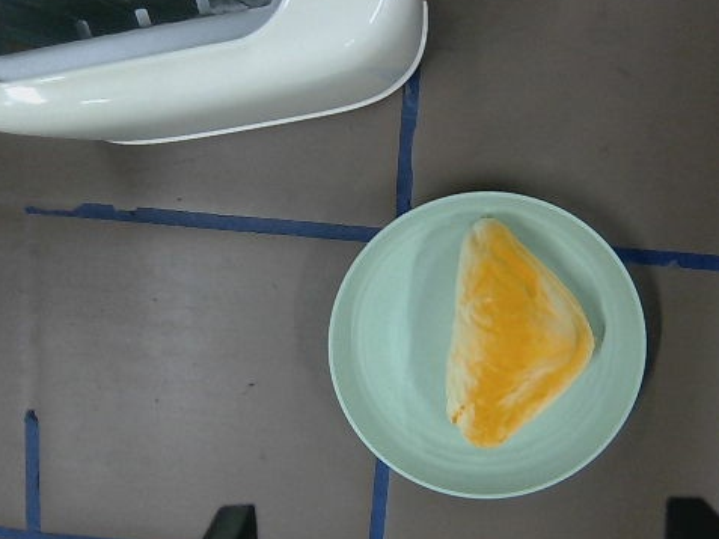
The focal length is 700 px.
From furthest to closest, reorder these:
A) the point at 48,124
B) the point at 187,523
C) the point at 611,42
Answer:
1. the point at 187,523
2. the point at 611,42
3. the point at 48,124

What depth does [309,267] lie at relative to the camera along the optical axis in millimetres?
462

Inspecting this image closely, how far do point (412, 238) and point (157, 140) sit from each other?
169 mm

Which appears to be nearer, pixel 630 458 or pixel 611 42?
pixel 611 42

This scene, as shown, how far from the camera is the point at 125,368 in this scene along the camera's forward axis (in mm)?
487

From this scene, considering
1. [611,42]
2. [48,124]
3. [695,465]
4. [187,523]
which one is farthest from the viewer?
[187,523]

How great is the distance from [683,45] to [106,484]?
0.481 meters

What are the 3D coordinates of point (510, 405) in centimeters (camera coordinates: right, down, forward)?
(9.2, 8.3, 42.1)

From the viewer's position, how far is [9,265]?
0.483 metres

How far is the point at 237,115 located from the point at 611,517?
1.175 feet

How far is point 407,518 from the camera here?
1.586 feet

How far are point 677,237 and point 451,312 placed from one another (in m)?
0.153

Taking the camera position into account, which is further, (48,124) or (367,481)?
(367,481)

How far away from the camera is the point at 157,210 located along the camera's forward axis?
0.466m

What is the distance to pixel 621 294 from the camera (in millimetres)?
425

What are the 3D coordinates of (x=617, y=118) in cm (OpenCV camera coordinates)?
(16.1, -9.5, 42.4)

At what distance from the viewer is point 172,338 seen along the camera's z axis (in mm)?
480

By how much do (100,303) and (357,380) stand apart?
181 millimetres

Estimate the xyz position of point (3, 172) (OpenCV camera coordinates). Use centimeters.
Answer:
(-23.2, -6.4, 47.2)

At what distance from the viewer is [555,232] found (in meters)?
0.426

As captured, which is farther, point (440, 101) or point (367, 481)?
point (367, 481)

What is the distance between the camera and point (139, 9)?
0.338 metres

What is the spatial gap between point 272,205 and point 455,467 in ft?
0.693
